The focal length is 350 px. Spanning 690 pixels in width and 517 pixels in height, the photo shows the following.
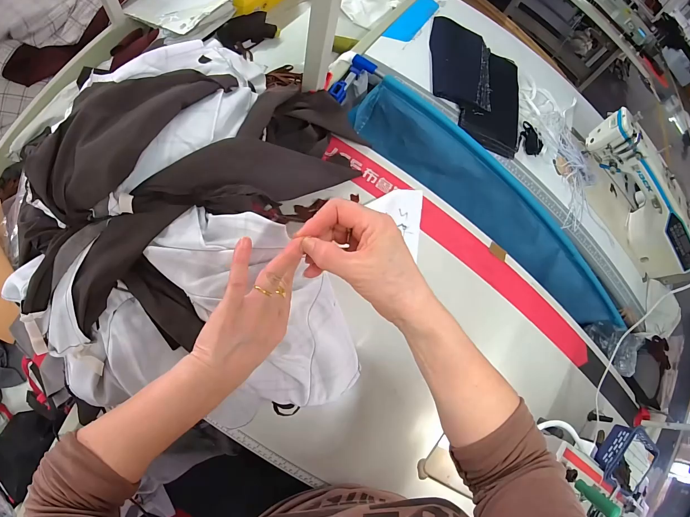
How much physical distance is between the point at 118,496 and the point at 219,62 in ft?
2.122

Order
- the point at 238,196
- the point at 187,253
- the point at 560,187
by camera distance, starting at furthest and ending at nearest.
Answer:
1. the point at 560,187
2. the point at 238,196
3. the point at 187,253

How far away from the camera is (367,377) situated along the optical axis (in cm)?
51.9

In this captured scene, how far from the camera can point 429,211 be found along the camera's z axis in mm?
595

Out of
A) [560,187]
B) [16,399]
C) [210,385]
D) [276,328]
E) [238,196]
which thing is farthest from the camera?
[560,187]

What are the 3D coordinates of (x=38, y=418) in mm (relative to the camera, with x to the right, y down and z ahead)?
(-579, 311, 410)

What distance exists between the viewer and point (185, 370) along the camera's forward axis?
254 mm

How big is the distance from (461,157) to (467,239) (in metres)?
0.233

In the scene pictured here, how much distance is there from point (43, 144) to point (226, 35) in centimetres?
60.1

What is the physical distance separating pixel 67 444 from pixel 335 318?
12.48 inches

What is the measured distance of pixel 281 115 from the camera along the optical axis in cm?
50.5

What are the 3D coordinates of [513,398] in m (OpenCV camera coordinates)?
(0.161, 0.122, 0.270)

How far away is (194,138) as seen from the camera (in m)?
0.378

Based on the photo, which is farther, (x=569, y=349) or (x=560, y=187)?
(x=560, y=187)

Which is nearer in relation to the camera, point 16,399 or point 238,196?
point 238,196

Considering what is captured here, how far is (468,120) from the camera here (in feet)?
2.157

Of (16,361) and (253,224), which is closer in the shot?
(253,224)

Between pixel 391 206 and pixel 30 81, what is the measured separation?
3.369 feet

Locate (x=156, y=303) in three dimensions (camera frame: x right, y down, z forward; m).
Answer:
(-0.202, 0.048, 0.331)

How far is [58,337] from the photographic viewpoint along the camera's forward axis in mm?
297

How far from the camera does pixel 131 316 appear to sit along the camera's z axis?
13.01 inches

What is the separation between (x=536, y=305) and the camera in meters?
0.613

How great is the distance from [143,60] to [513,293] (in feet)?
2.368
